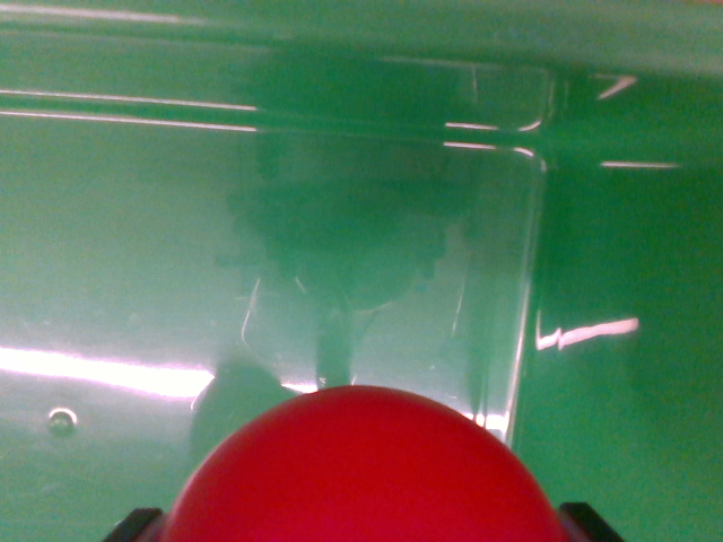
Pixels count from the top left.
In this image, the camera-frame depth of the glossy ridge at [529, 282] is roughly 24.9 cm.
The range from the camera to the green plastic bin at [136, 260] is 24.5 cm.
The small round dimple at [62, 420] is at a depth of 26.2 cm.
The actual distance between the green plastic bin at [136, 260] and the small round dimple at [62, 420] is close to 7.0 cm.
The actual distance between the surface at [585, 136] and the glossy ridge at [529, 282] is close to 5.4 cm.
